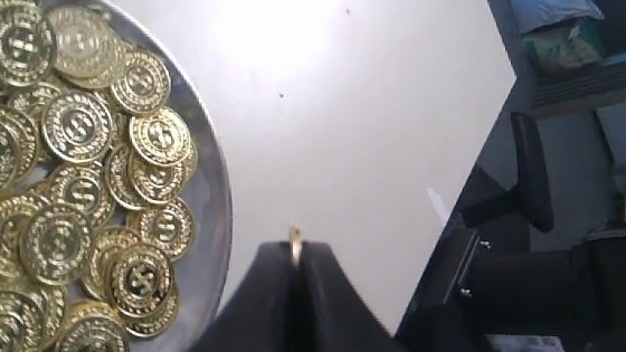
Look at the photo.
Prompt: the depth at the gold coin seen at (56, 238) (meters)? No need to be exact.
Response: Around 0.23 m.

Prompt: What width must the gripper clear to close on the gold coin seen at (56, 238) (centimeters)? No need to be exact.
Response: Around 3 cm.

